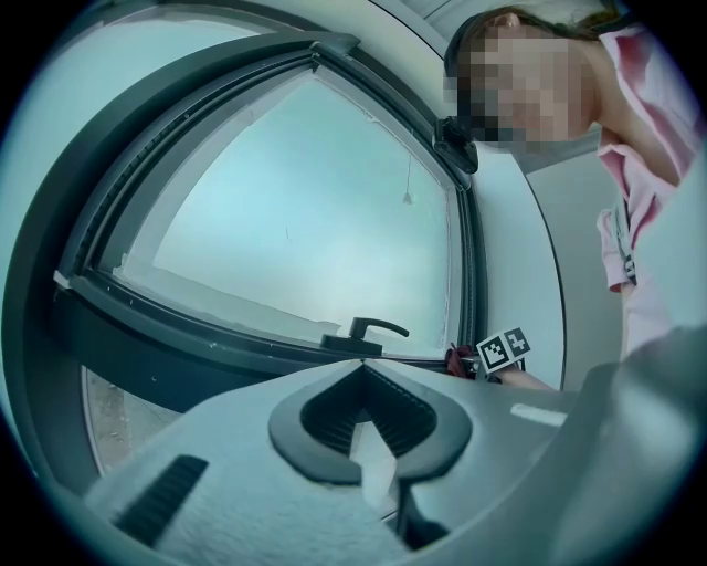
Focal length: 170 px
Query: Looking at this photo, what's the depth of pixel (217, 296)? Report lengths in inches.
Result: 7.5
Query: Compute the depth of pixel (400, 381) in camera coordinates. Report lengths in inches.
Result: 3.0
Query: What's the depth of pixel (261, 227) in this frame? Report lengths in inches.
Result: 9.4
Query: Along the viewing direction, how far away is pixel (362, 181)? Report lengths in inches.
Result: 14.9
Query: Would you say pixel (465, 283) or pixel (460, 212) is farther from the camera?
Result: pixel (460, 212)
Query: camera to pixel (317, 334) distance pls
Report lengths in inches.
Result: 10.4
Query: Estimate how far pixel (362, 181) lies from pixel (317, 334) in the physical scene. Report lengths in inches.
Result: 14.2
Query: I need the actual distance from pixel (400, 381) to pixel (217, 296), not the on-screen one. Report lengths in inches.
Result: 9.7
